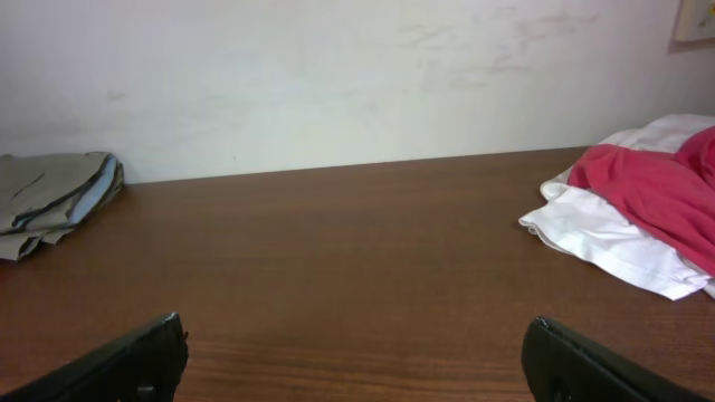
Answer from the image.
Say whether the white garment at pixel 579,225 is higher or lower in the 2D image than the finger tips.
higher
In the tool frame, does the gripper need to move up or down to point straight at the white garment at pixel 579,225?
down
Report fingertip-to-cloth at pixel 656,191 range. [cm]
43.1
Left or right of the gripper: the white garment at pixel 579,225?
right
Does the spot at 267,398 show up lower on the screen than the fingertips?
yes
